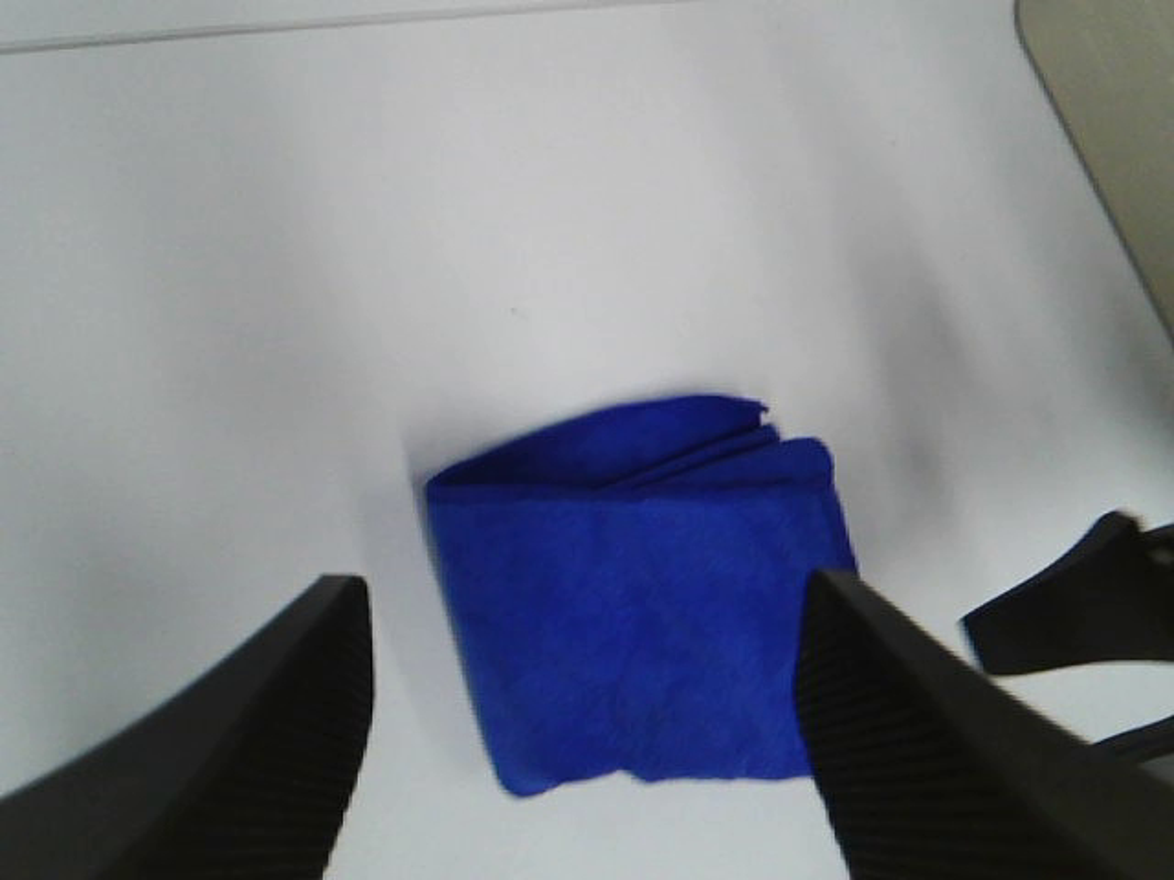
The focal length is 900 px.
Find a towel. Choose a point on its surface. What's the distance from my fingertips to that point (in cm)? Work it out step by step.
Where the fingertips would meet: at (582, 637), depth ≈ 12.1 cm
Towel: at (644, 589), depth ≈ 33.4 cm
Ahead = object depth - fingertip depth = 33.4 - 12.1 = 21.3 cm
Right of the fingertips ≈ 2.3 cm
Down from the fingertips ≈ 3.8 cm
Total distance = √(ahead² + right² + down²) = √(21.3² + 2.3² + 3.8²) = 21.8 cm
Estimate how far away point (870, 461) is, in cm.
42.5
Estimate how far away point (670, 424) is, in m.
0.377
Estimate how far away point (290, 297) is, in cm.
33.2
